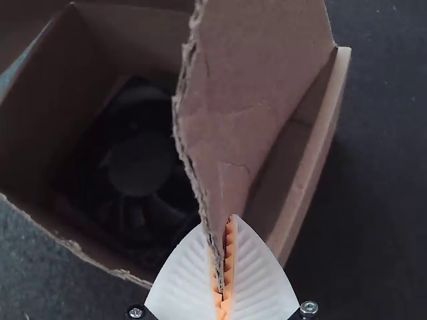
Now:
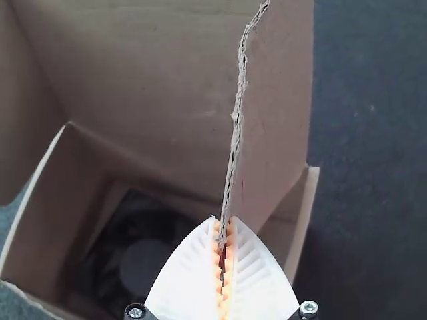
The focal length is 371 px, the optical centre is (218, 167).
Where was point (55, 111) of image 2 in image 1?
out of view
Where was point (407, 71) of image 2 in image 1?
out of view
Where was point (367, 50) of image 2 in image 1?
out of view
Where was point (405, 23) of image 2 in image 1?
out of view
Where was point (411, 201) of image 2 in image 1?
out of view
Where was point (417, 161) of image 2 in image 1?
out of view
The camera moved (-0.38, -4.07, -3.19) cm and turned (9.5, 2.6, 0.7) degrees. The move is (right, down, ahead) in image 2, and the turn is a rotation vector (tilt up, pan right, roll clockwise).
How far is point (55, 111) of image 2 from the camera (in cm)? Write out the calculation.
In image 1: out of view, so can't triangulate
Depth by eye ≈ 22.8 cm
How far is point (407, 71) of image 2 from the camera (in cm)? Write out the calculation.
In image 1: out of view, so can't triangulate
Depth by eye ≈ 32.9 cm
